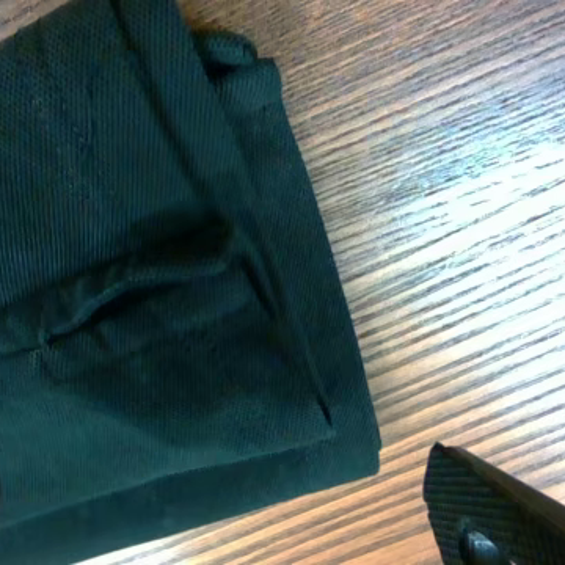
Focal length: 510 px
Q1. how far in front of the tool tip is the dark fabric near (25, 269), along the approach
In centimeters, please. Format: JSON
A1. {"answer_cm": 3.5}

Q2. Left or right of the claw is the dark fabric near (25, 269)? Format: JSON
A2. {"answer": "left"}

